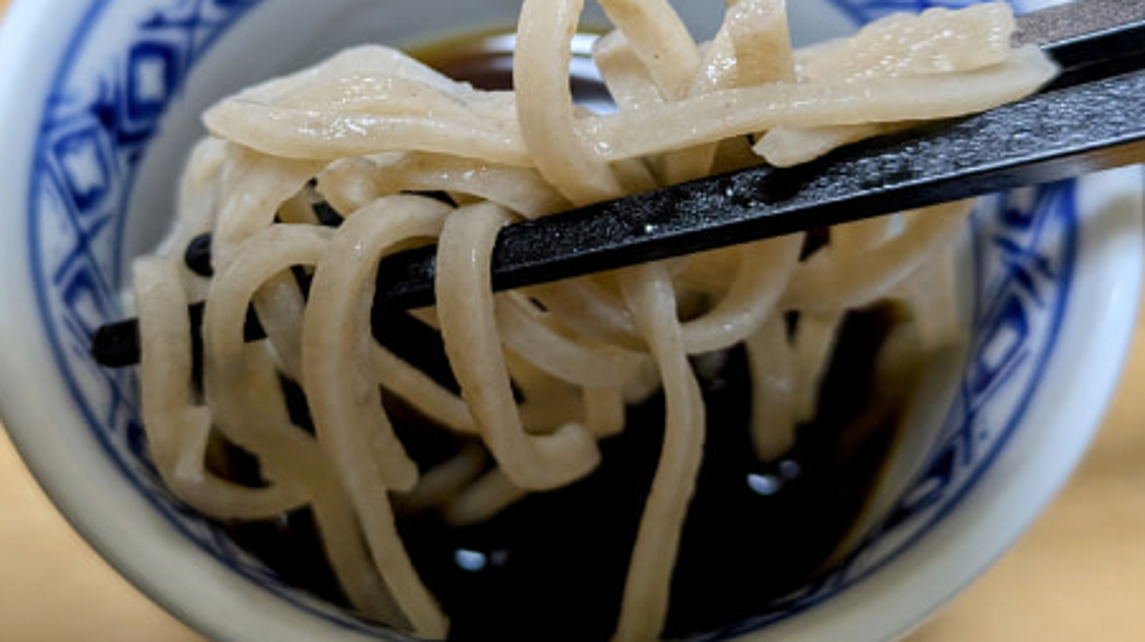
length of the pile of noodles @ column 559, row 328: 6.5 centimetres
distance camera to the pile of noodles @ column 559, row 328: 11.1 centimetres
